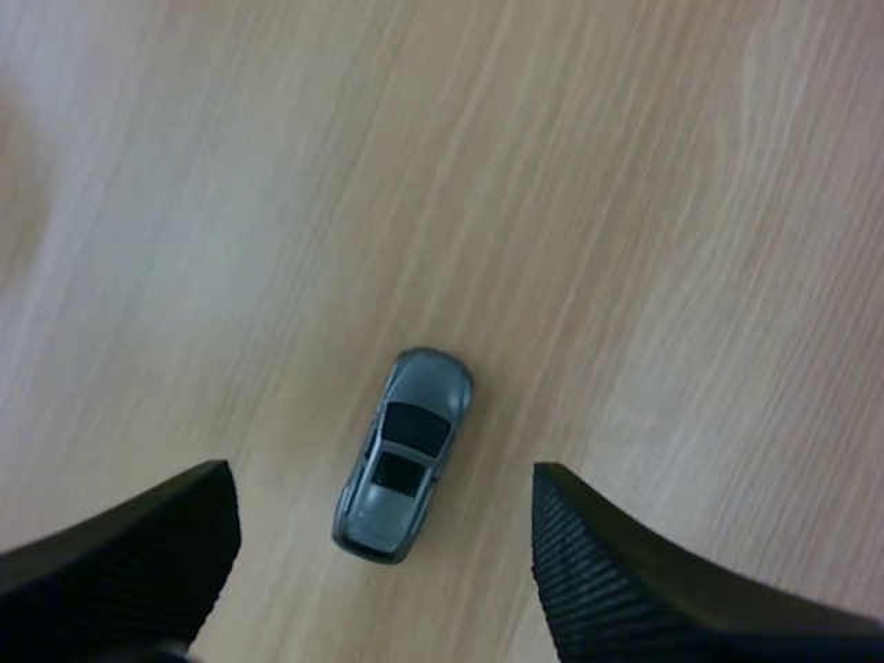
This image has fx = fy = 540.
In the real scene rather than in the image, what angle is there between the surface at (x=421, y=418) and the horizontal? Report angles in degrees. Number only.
11

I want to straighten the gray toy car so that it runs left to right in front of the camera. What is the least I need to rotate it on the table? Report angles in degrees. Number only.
67

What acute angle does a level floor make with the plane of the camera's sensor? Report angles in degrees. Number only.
2

